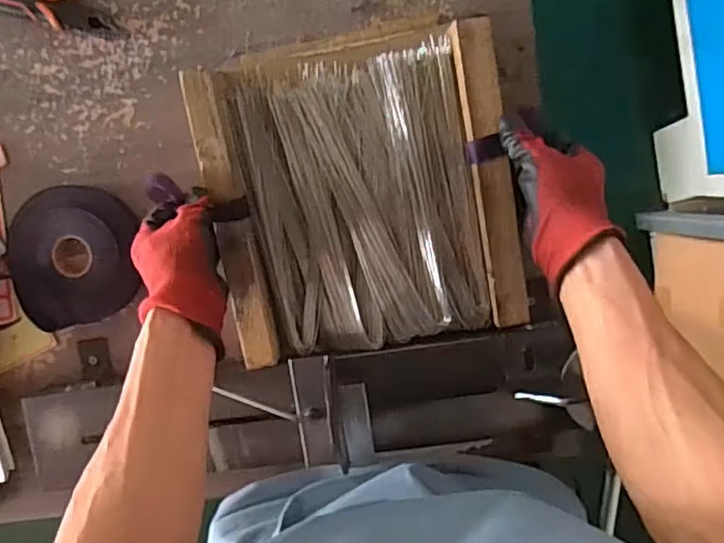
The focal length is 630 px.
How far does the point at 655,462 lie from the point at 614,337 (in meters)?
0.084

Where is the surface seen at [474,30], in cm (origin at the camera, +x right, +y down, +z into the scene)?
(9.4, -20.2, 53.6)

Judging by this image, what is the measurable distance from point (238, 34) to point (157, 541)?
45.8cm

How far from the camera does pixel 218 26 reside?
0.608 meters

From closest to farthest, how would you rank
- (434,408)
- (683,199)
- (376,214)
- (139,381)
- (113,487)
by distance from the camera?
(113,487) < (139,381) < (376,214) < (434,408) < (683,199)

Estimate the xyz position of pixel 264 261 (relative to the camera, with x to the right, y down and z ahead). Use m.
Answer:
(-0.095, -0.010, 0.610)

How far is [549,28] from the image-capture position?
1.346 meters

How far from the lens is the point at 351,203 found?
23.15 inches

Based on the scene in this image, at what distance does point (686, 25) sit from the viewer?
108.8cm

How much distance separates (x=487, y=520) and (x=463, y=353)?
0.242 meters

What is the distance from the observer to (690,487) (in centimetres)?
37.5

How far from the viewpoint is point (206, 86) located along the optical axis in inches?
21.37

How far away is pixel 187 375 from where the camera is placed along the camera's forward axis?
1.471 feet

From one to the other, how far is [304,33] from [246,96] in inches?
3.48

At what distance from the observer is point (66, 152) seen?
0.627m

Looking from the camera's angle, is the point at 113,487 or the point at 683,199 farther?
the point at 683,199

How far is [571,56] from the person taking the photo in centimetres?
134.3

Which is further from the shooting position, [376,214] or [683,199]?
[683,199]

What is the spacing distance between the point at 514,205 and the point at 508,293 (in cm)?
8.1

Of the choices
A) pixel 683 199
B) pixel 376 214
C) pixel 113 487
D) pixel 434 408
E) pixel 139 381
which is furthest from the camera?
pixel 683 199

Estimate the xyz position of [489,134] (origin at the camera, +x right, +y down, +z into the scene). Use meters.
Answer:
(0.108, -0.117, 0.547)

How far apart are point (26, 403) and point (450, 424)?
0.428m
